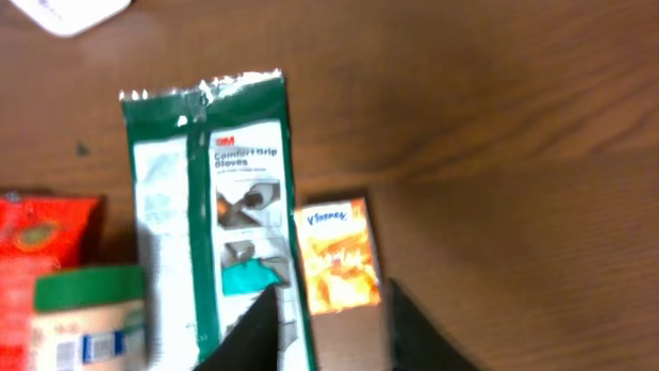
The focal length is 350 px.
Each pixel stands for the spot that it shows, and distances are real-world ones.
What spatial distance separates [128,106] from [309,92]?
0.530ft

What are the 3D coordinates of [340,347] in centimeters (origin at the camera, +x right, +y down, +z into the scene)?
(0.8, 11.9, 25.6)

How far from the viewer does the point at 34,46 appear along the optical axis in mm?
336

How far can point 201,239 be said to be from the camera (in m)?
0.262

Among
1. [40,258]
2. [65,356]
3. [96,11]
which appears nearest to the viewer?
[65,356]

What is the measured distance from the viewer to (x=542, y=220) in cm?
26.1

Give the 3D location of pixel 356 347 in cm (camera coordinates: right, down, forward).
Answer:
(1.9, 11.9, 25.5)

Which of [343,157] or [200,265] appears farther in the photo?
[343,157]

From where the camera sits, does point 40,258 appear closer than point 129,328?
No

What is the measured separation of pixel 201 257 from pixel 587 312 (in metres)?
0.282

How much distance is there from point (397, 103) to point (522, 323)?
7.48 inches

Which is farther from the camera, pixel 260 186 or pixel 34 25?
pixel 34 25

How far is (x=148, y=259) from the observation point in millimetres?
272

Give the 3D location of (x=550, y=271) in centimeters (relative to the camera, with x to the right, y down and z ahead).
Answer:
(16.1, 6.2, 25.3)

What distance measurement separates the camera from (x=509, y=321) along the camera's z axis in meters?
0.249

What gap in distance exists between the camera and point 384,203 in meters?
0.274

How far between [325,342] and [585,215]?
0.707 feet

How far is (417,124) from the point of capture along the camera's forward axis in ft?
0.934

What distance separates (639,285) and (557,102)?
0.145 metres

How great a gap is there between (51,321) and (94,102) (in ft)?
0.652

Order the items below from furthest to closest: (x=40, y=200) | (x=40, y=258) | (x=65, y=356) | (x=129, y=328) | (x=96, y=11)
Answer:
(x=96, y=11) → (x=40, y=200) → (x=40, y=258) → (x=129, y=328) → (x=65, y=356)

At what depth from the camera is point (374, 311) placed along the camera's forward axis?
258mm

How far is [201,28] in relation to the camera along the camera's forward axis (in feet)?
1.056
